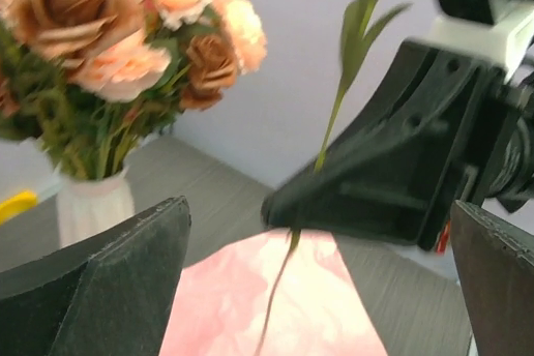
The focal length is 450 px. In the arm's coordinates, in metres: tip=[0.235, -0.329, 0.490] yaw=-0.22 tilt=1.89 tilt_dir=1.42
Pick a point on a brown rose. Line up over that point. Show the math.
Brown rose: pixel (71, 16)
Going straight down, the gripper lands: below the picture
Error right in the picture ≈ -0.120 m
Error up in the picture ≈ 0.091 m
Picture right, in the arm's axes = (cos(yaw), sin(yaw)) = (cos(-0.22), sin(-0.22)) = (0.976, -0.218)
Picture up, in the arm's axes = (-sin(yaw), cos(yaw)) = (0.218, 0.976)
Move = error right × picture right + error up × picture up = -0.120 × (0.976, -0.218) + 0.091 × (0.218, 0.976) = (-0.097, 0.115) m
New position = tip + move = (0.235, -0.329) + (-0.097, 0.115) = (0.138, -0.214) m
Distance to move = √((-0.097)² + 0.115²) = 0.150 m
Lined up before moving (within 0.02 m)? 0.150 ≥ 0.02, so no
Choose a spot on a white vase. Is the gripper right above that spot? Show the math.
White vase: pixel (95, 202)
Going straight down, the gripper lands: below the picture
Error right in the picture ≈ -0.191 m
Error up in the picture ≈ 0.260 m
Picture right, in the arm's axes = (cos(yaw), sin(yaw)) = (cos(-0.22), sin(-0.22)) = (0.976, -0.218)
Picture up, in the arm's axes = (-sin(yaw), cos(yaw)) = (0.218, 0.976)
Move = error right × picture right + error up × picture up = -0.191 × (0.976, -0.218) + 0.260 × (0.218, 0.976) = (-0.130, 0.295) m
New position = tip + move = (0.235, -0.329) + (-0.130, 0.295) = (0.105, -0.034) m
Distance to move = √((-0.130)² + 0.295²) = 0.322 m
Lined up (within 0.02 m)? 0.322 ≥ 0.02, so no
